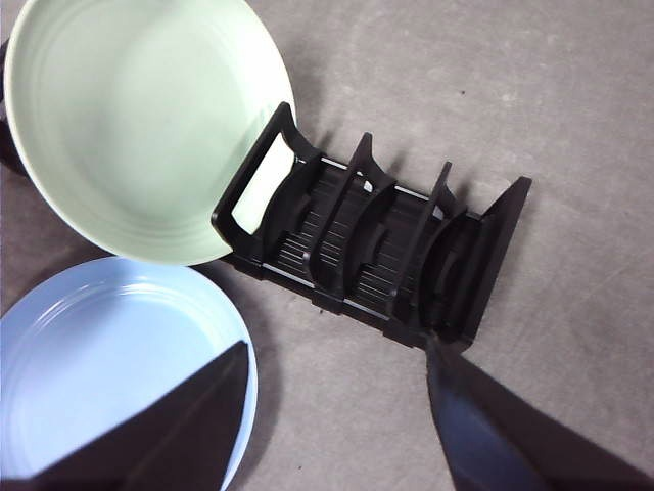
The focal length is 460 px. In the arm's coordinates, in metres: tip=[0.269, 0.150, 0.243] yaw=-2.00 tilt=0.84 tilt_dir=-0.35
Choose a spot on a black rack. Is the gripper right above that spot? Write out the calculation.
Black rack: at (375, 261)
Spot straight below the gripper: (361, 429)
Error right in the image ≈ 0.013 m
Error up in the image ≈ 0.118 m
Image right, in the arm's axes = (cos(yaw), sin(yaw)) = (cos(-2.00), sin(-2.00)) = (-0.416, -0.909)
Image up, in the arm's axes = (-sin(yaw), cos(yaw)) = (0.909, -0.416)
Move = error right · image right + error up · image up = 0.013 · (-0.416, -0.909) + 0.118 · (0.909, -0.416) = (0.102, -0.061) m
Target = tip + move = (0.269, 0.150) + (0.102, -0.061) = (0.371, 0.089) m
Distance to move = √(0.102² + (-0.061)²) = 0.119 m
Lined up (within 0.02 m)? 0.119 ≥ 0.02, so no
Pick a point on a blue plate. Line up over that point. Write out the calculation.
Blue plate: at (109, 332)
Spot straight below the gripper: (361, 429)
Error right in the image ≈ -0.186 m
Error up in the image ≈ 0.065 m
Image right, in the arm's axes = (cos(yaw), sin(yaw)) = (cos(-2.00), sin(-2.00)) = (-0.416, -0.909)
Image up, in the arm's axes = (-sin(yaw), cos(yaw)) = (0.909, -0.416)
Move = error right · image right + error up · image up = -0.186 · (-0.416, -0.909) + 0.065 · (0.909, -0.416) = (0.136, 0.142) m
Target = tip + move = (0.269, 0.150) + (0.136, 0.142) = (0.405, 0.292) m
Distance to move = √(0.136² + 0.142²) = 0.197 m
Lined up to begin with (within 0.02 m)? 0.197 ≥ 0.02, so no
